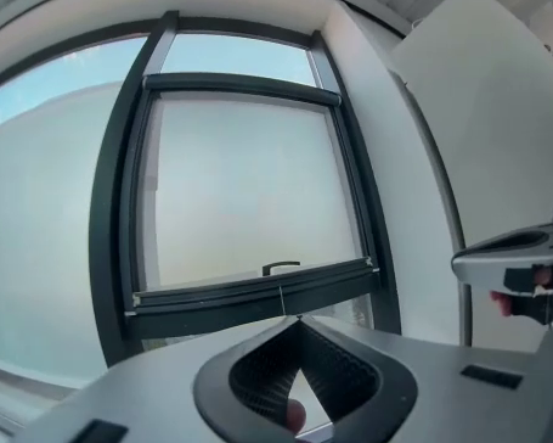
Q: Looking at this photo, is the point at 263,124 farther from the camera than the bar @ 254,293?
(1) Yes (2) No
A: (1)
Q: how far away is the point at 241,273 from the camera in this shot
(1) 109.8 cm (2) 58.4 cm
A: (2)
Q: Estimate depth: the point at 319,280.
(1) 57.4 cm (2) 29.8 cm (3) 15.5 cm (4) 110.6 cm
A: (1)
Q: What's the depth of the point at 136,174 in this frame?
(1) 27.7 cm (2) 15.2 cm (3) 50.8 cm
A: (3)
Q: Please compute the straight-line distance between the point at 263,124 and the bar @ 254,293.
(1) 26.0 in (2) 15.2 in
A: (1)
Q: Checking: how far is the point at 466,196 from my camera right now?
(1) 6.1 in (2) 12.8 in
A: (2)
